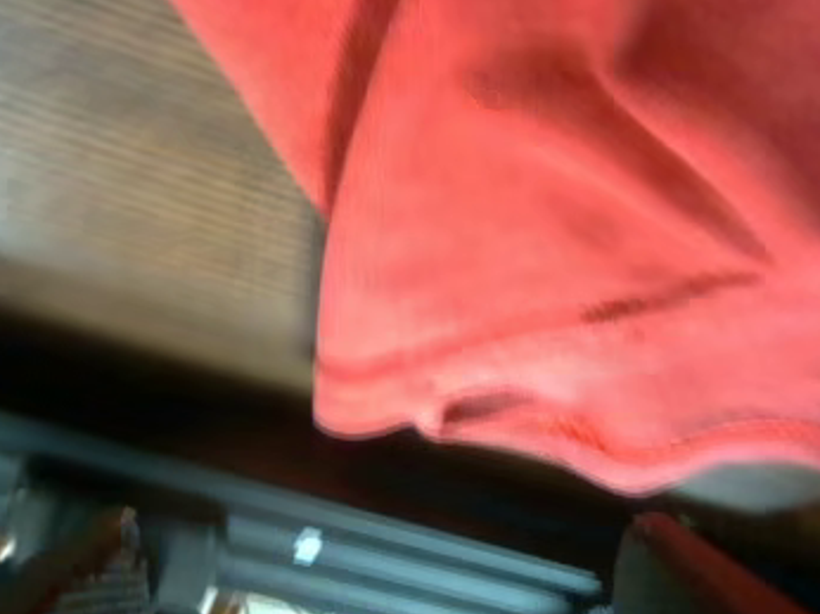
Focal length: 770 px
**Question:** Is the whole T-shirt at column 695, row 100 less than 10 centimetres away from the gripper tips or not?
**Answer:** yes

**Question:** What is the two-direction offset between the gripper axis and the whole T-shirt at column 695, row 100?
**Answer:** right: 4.1 centimetres; up: 4.9 centimetres

